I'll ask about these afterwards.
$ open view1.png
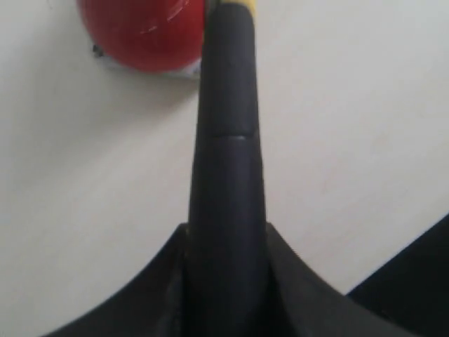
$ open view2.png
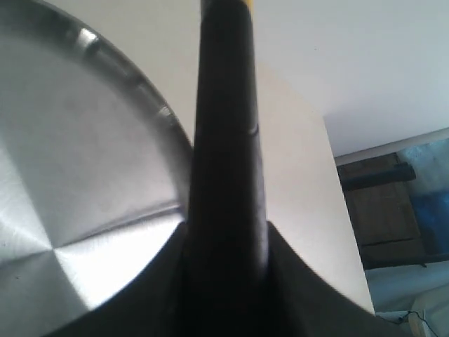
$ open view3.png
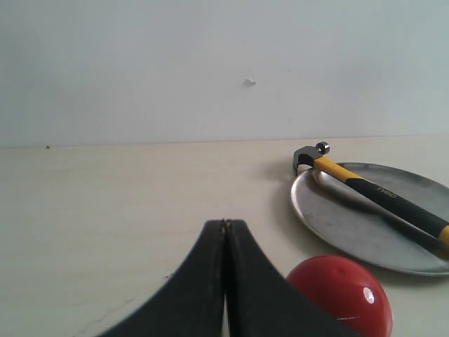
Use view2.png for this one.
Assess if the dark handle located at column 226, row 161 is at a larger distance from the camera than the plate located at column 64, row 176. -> no
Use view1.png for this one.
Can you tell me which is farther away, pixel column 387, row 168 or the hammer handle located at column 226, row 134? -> Given pixel column 387, row 168 and the hammer handle located at column 226, row 134, the farther one from the lens is pixel column 387, row 168.
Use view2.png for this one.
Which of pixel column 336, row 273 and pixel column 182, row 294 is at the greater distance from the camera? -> Depth comparison of pixel column 336, row 273 and pixel column 182, row 294: the farther is pixel column 336, row 273.
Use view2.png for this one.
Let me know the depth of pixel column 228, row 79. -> Pixel column 228, row 79 sits 0.102 m from the camera.
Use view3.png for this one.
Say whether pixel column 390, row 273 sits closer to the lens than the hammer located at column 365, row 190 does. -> yes
